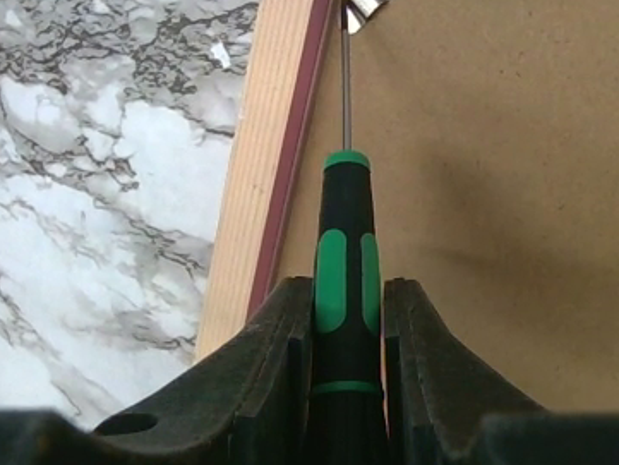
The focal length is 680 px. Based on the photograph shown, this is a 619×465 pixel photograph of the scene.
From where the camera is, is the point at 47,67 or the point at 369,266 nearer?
the point at 369,266

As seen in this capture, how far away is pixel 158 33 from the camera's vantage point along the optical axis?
8.38 inches

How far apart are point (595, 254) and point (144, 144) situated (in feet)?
0.479

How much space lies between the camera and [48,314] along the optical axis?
0.898 feet

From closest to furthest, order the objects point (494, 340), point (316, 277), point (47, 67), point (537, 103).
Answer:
1. point (316, 277)
2. point (537, 103)
3. point (494, 340)
4. point (47, 67)

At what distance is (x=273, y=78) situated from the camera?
176 mm

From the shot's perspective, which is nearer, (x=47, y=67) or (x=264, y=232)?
(x=264, y=232)

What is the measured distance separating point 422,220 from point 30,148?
6.16 inches

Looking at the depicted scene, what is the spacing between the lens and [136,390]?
0.260m

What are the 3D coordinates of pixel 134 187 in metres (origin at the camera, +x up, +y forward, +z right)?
(0.015, 0.234, -0.058)

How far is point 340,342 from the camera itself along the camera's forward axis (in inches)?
4.59

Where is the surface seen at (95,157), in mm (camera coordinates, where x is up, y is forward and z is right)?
(26, 240, -73)

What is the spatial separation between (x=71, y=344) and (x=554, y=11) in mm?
214

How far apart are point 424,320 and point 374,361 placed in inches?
0.44

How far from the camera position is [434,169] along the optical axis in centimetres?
16.9

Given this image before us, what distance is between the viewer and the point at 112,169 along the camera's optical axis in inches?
9.35

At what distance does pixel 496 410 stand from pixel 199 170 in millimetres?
158

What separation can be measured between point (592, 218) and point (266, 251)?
0.089 m

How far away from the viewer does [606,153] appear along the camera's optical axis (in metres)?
0.147

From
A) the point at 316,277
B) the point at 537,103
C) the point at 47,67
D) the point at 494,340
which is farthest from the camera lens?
the point at 47,67

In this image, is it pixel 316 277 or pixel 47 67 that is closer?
pixel 316 277

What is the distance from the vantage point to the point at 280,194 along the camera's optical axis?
18.9cm

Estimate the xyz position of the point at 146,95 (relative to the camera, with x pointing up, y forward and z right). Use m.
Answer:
(0.044, 0.222, -0.052)
